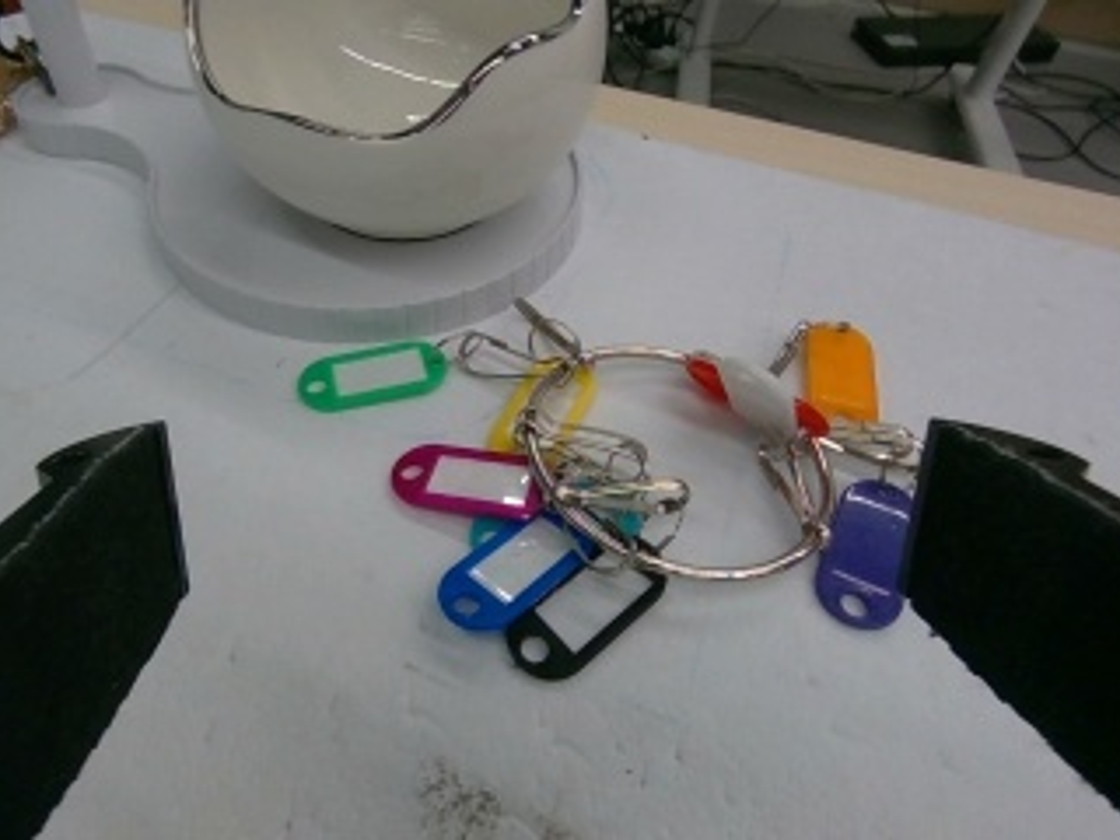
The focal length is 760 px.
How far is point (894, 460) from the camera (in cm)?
22.0
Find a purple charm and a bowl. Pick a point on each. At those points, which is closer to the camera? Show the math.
Purple charm: at (859, 579), depth ≈ 19.6 cm
Bowl: at (400, 96), depth ≈ 29.2 cm
Comparison: 19.6 < 29.2
Answer: purple charm
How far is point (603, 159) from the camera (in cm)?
33.1
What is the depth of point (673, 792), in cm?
16.7
